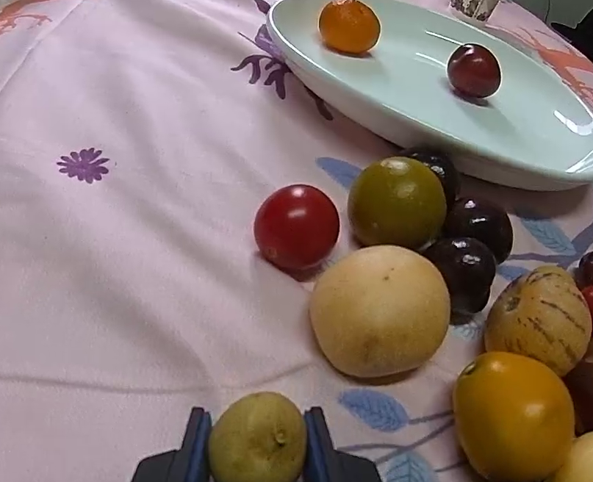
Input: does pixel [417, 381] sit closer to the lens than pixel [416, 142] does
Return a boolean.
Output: True
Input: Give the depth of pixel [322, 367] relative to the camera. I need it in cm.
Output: 14.1 cm.
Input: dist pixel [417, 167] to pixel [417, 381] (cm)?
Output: 8.1 cm.
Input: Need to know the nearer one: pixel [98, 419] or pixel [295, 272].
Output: Pixel [98, 419].
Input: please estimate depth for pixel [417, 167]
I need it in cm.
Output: 17.2 cm.
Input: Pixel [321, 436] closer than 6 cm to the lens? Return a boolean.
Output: False
